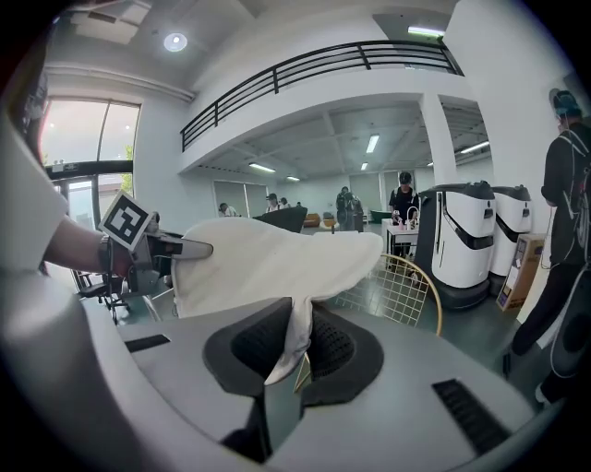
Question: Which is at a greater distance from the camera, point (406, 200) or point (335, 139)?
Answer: point (335, 139)

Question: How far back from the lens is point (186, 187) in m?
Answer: 3.43

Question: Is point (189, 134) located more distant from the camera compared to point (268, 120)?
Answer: Yes.

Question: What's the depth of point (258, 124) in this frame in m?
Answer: 1.91

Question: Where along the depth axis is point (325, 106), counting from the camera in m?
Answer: 1.54

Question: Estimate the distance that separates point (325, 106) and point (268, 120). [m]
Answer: 0.90

